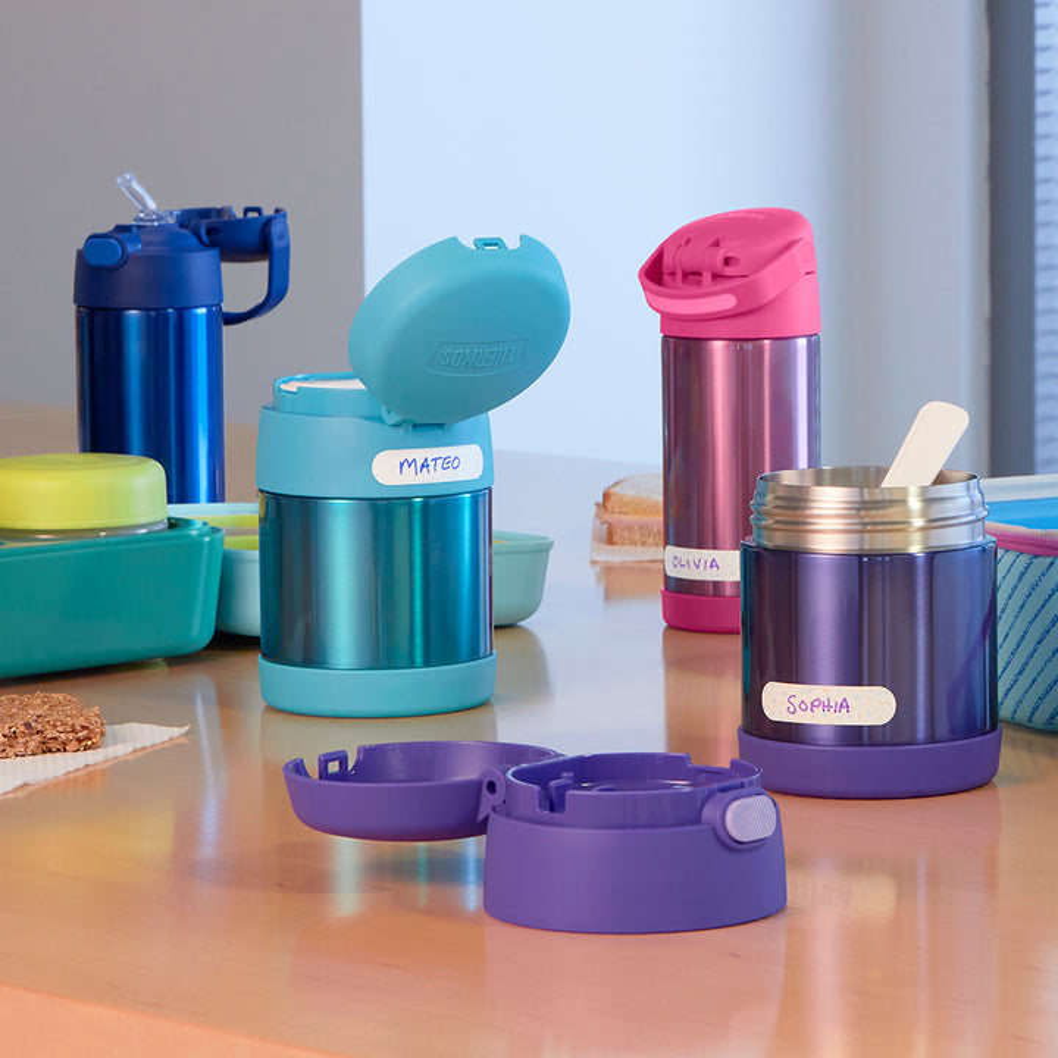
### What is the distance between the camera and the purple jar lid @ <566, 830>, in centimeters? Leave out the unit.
90.3

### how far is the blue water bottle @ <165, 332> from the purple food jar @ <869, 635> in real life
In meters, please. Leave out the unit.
0.617

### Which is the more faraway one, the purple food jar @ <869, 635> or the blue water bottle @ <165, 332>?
blue water bottle

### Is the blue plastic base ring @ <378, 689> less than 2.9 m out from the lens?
yes

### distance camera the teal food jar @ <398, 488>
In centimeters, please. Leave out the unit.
116.2

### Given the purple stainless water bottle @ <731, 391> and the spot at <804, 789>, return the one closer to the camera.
spot at <804, 789>

